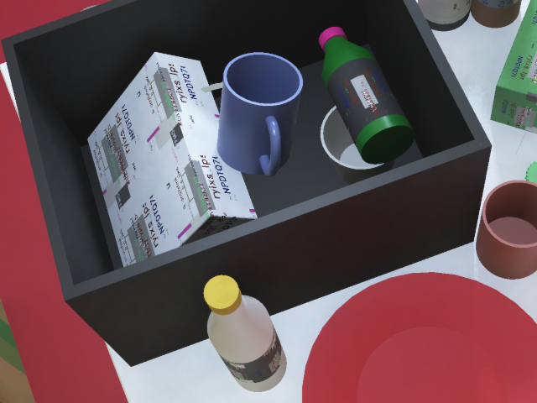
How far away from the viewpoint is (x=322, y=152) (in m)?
1.069

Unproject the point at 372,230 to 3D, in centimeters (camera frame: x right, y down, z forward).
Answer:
(10.0, 2.8, 88.1)

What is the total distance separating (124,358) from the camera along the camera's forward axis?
962mm

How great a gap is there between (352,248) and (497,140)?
25.9cm

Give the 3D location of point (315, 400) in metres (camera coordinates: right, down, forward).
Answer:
(0.049, 0.204, 0.932)

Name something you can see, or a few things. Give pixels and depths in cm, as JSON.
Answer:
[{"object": "bottle", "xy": [364, 99], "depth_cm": 93.0}]

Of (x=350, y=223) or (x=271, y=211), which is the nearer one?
(x=350, y=223)

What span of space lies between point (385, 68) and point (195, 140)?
27.7 centimetres

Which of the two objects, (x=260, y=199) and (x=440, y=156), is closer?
(x=440, y=156)

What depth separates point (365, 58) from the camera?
963 millimetres

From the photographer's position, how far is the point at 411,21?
2.886 ft

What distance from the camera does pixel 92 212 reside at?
103.3 cm

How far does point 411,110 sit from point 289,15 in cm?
17.4

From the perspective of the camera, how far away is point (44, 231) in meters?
1.781

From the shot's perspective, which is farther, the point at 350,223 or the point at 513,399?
the point at 513,399

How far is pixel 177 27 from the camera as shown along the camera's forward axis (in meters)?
0.982

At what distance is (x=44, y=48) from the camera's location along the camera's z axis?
0.942 meters

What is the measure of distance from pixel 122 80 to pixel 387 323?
0.401 meters
